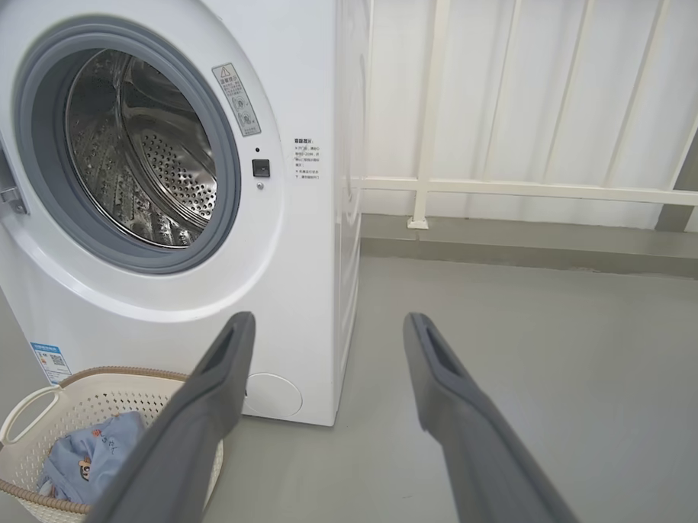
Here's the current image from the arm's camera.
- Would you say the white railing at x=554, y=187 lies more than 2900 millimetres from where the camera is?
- no
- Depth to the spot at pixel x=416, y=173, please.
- 1307 millimetres
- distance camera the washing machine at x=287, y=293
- 513 millimetres
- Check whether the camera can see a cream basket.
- yes
